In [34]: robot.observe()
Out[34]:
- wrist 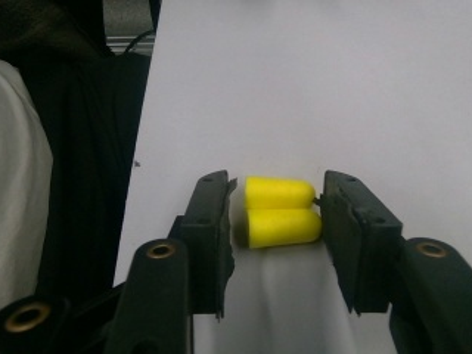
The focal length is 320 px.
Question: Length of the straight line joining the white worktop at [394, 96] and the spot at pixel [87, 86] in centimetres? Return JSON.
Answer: {"estimate_cm": 22.4}

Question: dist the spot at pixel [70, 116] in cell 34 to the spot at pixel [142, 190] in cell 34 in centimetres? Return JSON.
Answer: {"estimate_cm": 14.9}

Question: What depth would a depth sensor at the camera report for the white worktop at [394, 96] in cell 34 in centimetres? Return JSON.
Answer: {"estimate_cm": 14.1}

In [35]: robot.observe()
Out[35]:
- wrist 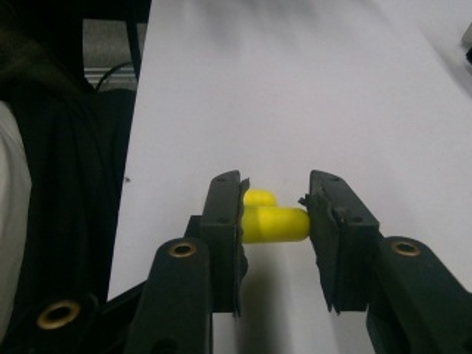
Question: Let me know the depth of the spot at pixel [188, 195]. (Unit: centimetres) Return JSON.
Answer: {"estimate_cm": 14.0}

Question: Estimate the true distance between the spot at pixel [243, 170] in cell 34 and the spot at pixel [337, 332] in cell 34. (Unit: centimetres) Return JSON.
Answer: {"estimate_cm": 6.3}

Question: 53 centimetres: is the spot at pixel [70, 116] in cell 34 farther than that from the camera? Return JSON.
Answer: {"estimate": false}

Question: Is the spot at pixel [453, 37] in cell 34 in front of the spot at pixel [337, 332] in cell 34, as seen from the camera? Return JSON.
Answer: {"estimate": false}

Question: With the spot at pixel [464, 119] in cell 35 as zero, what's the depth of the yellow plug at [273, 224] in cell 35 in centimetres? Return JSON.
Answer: {"estimate_cm": -8.4}

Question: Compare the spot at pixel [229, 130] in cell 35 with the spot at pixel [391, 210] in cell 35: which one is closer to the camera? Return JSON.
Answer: {"estimate": "spot at pixel [391, 210] in cell 35"}

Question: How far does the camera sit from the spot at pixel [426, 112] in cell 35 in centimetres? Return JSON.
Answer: {"estimate_cm": 17.5}

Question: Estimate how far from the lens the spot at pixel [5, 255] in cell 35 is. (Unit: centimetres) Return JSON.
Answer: {"estimate_cm": 18.6}

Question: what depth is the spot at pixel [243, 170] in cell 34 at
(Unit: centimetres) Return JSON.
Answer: {"estimate_cm": 12.3}

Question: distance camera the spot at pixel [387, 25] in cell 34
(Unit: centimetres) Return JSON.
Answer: {"estimate_cm": 16.8}

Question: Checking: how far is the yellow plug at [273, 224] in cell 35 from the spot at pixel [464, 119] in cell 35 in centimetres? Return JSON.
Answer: {"estimate_cm": 15.1}

